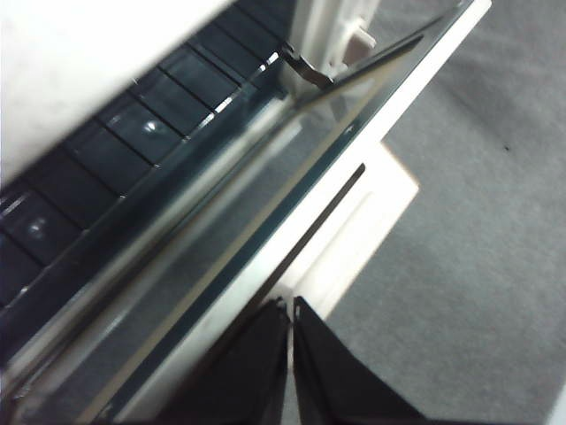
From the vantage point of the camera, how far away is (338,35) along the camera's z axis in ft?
0.818

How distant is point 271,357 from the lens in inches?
3.37

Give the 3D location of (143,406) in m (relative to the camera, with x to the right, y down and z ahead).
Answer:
(-0.031, 0.042, 0.087)

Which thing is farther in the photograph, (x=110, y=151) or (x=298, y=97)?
(x=298, y=97)

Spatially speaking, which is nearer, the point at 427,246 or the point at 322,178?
the point at 322,178

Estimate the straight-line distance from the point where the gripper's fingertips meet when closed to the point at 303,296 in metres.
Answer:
0.014

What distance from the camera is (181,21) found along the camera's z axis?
0.117m

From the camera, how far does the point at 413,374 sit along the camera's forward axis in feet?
0.977

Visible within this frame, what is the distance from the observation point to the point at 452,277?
0.326 metres

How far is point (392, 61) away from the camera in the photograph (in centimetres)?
16.2

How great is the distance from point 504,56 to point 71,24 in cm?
42.1

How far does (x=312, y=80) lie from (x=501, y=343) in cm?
24.6

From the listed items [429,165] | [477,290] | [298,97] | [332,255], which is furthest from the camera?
[429,165]

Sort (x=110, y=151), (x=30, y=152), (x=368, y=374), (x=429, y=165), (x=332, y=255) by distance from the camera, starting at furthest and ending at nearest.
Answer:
(x=429, y=165) > (x=110, y=151) > (x=332, y=255) > (x=30, y=152) > (x=368, y=374)

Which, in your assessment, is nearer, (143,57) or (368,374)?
(368,374)

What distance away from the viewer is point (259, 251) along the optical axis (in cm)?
9.7

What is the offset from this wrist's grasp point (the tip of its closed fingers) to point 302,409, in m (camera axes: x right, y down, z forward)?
(0.002, 0.020, -0.021)

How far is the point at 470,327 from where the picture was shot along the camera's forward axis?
1.033 ft

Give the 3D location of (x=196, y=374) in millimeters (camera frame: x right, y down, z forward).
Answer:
(-21, 37, 92)

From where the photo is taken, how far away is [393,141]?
35.9 centimetres

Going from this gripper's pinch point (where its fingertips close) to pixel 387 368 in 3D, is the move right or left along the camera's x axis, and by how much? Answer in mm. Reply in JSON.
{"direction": "right", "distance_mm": 71}

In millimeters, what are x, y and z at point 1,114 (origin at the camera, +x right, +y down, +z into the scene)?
(-72, -25, 100)

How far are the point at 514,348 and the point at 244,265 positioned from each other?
0.301 meters

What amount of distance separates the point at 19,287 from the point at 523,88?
1.463ft

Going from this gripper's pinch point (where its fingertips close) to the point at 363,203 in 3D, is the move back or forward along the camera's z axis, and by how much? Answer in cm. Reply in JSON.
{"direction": "forward", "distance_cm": 2.7}

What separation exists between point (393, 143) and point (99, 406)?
0.316 metres

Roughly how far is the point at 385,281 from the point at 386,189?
0.177 metres
